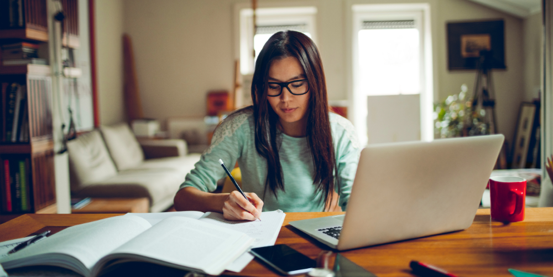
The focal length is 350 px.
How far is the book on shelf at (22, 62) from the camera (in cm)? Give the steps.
Edge pixels: (2, 62), (46, 61)
Physical size parallel to the image plane ≈ 30.1 cm
Apparent size = √((46 - 2)² + (62 - 61)²) = 44 px
Depth = focal length × physical size / apparent size = 350 × 30.1 / 44 = 239.4 cm
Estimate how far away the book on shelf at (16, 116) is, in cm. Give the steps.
Edge pixels: (16, 82), (14, 142)
Physical size parallel to the image plane ≈ 40.7 cm
Apparent size = √((16 - 14)² + (142 - 82)²) = 60 px
Depth = focal length × physical size / apparent size = 350 × 40.7 / 60 = 237.4 cm
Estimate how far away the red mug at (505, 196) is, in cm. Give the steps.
Edge pixels: (507, 176), (507, 222)
Physical size parallel to the image plane ≈ 11.6 cm
Apparent size = 222 - 176 = 46 px
Depth = focal length × physical size / apparent size = 350 × 11.6 / 46 = 88.3 cm
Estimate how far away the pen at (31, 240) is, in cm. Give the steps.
Edge pixels: (7, 252), (50, 231)
Physical size parallel to the image plane ≈ 10.7 cm
Apparent size = √((50 - 7)² + (252 - 231)²) = 48 px
Depth = focal length × physical size / apparent size = 350 × 10.7 / 48 = 78.0 cm
